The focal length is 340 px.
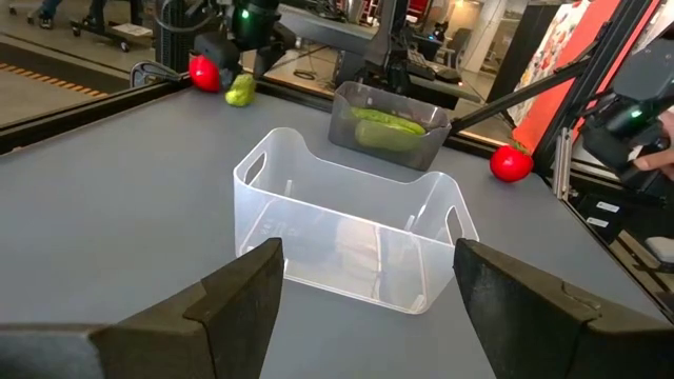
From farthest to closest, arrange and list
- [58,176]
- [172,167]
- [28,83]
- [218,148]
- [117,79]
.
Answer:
1. [117,79]
2. [28,83]
3. [218,148]
4. [172,167]
5. [58,176]

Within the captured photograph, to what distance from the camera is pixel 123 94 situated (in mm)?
500

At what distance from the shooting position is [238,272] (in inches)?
3.14

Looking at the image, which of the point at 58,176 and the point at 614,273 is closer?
the point at 58,176

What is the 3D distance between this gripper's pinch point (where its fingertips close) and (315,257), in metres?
0.175

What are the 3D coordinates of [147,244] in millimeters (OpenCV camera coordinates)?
(-165, 44, 291)

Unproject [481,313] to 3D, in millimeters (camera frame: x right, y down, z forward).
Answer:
(37, 32, 89)

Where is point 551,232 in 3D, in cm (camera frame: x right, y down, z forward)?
(31.1, 5.7, 49.7)

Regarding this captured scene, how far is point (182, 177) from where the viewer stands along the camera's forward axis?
38.8cm

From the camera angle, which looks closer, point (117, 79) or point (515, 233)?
point (515, 233)

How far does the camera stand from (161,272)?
0.885 ft

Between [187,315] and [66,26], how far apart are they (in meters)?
5.214

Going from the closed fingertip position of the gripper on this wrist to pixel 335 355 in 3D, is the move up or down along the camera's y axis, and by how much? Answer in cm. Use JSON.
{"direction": "down", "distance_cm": 9.9}

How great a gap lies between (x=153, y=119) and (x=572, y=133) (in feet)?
2.480

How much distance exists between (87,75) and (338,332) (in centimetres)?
359.0

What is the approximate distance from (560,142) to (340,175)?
0.524 metres

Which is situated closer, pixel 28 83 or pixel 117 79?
pixel 28 83

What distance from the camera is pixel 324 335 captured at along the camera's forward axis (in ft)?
0.851

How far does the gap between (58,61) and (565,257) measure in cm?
397.9

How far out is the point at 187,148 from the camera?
1.464 ft

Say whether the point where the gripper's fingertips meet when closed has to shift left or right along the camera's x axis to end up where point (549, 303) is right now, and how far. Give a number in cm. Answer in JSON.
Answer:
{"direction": "right", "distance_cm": 3.0}

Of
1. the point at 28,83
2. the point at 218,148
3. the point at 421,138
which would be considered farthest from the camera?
the point at 28,83

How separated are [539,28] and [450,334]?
149.46 inches

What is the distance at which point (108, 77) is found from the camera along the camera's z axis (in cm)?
296.8

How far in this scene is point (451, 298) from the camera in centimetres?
32.7

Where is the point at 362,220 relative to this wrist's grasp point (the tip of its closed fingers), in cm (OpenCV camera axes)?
(0.7, 0.1, 13.9)

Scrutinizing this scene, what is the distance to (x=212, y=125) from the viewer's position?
20.64 inches
